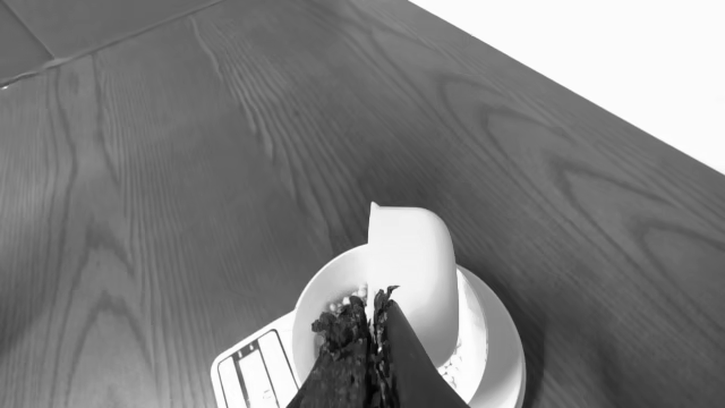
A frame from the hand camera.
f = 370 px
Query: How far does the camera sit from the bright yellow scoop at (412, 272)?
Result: 11.8 cm
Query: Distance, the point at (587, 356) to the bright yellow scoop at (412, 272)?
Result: 23.3 cm
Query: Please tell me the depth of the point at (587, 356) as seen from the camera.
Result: 27.0 cm
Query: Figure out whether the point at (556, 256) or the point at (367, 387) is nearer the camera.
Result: the point at (367, 387)
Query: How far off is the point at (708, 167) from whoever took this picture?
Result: 35.1 cm
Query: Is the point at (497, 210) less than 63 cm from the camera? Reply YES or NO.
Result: YES
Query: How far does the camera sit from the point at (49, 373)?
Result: 32.7 cm
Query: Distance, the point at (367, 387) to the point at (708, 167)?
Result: 44.7 cm
